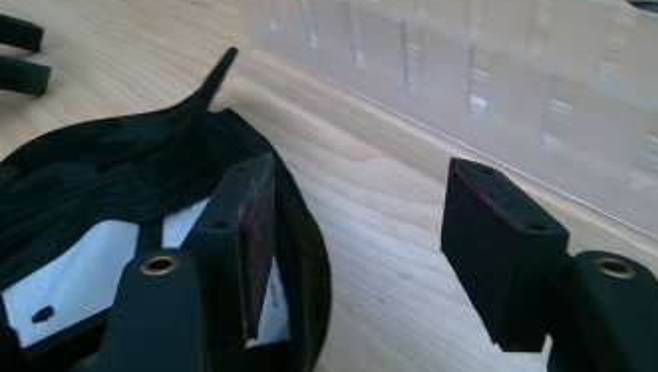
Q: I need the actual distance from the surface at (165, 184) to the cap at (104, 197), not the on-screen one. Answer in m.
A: 0.034 metres.
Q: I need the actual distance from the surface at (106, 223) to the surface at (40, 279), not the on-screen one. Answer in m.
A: 0.039 metres.
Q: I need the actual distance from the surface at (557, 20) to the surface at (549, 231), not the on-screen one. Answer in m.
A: 0.201 metres.
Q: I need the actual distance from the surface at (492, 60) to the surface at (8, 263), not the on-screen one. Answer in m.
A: 0.252 metres.
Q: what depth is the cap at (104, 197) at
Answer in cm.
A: 23.3 centimetres.
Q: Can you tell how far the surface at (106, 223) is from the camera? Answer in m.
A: 0.223 metres.
